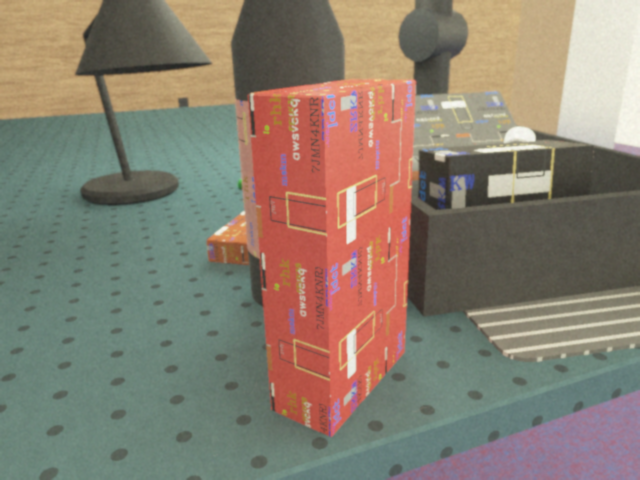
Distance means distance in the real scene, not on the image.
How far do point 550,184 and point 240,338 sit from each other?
0.930ft

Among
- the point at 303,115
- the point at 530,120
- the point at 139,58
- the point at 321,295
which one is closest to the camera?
the point at 303,115

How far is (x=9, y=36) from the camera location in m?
2.783

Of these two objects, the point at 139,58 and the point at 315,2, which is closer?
the point at 315,2

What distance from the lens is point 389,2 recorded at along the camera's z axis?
13.721ft

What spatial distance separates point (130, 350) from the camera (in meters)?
0.328

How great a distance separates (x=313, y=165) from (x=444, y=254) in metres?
0.166

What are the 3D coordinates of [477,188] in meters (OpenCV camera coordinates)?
(0.128, -0.042, 0.407)

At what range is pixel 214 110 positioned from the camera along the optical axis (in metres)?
1.555

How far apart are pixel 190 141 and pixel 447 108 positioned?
0.617 m

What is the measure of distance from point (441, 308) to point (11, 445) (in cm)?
26.7

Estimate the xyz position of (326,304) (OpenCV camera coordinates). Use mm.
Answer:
(3, 29, 223)

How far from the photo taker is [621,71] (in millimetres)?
2743

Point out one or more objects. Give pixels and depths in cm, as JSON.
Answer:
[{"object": "box", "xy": [332, 239], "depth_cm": 21.6}]

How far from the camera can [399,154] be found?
0.843ft

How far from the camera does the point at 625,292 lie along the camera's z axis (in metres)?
0.379

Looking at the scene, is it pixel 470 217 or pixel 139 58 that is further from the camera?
pixel 139 58

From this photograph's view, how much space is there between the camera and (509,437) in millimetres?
1464
